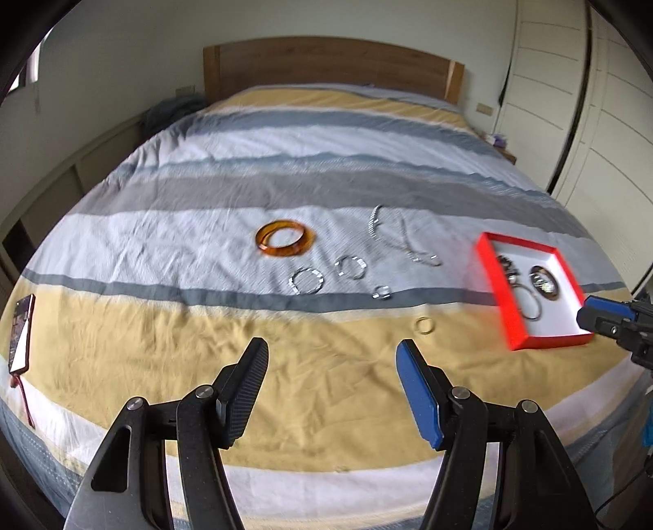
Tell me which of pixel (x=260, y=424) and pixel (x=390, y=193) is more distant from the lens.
pixel (x=390, y=193)
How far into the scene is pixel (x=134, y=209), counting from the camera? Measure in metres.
0.383 m
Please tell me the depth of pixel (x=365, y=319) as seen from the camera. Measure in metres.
0.276 m
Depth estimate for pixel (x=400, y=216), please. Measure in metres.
0.412 m
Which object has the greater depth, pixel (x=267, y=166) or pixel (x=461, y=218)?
pixel (x=267, y=166)
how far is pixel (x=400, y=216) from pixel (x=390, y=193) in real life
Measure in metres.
0.079 m
